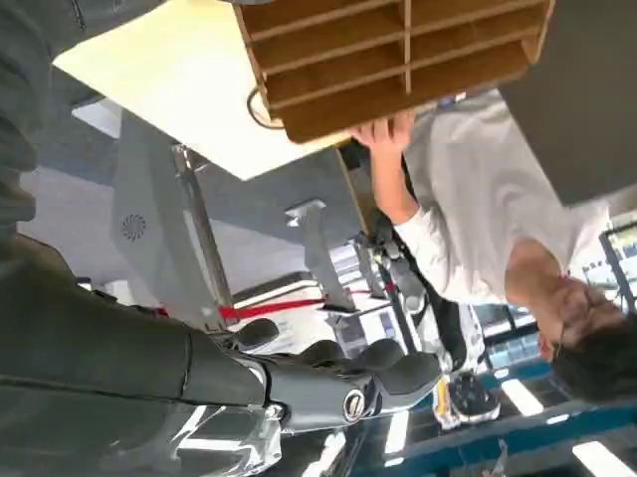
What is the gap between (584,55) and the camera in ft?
1.223

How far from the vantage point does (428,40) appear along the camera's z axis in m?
0.301

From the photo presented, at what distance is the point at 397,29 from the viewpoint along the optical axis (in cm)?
27.8

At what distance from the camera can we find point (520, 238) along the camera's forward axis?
0.921 meters

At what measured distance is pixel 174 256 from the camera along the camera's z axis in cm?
142.3

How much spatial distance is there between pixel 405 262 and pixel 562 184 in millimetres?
1603

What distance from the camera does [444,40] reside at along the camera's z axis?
0.989ft

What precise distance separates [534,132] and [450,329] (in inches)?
66.31

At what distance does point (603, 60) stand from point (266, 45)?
299 millimetres

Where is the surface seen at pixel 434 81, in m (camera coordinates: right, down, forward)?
(0.088, -0.118, 0.323)

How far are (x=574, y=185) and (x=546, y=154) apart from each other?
0.034 metres

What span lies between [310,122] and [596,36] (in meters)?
0.277

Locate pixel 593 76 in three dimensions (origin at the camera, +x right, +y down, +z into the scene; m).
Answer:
(0.237, -0.141, 0.364)

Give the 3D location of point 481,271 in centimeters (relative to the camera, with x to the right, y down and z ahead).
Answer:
(37.7, 7.7, 98.9)

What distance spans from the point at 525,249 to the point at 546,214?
0.086 m

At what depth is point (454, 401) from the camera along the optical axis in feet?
6.535

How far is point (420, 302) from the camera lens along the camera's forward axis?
185.2cm

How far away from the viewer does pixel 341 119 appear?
323 millimetres
